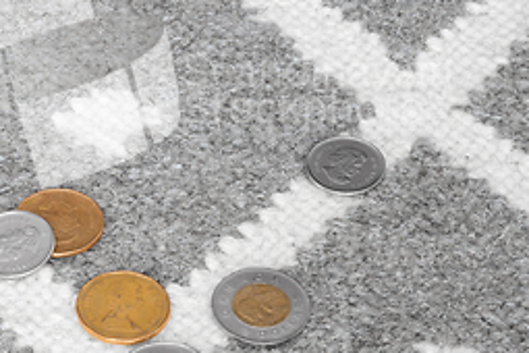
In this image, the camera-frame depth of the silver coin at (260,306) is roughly 52.3 centimetres.
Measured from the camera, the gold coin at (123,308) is 52.2 centimetres away.
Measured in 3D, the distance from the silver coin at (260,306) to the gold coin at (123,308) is 3.9 centimetres.
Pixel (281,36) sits 59.5 centimetres from the camera.
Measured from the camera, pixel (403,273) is 53.3 centimetres away.
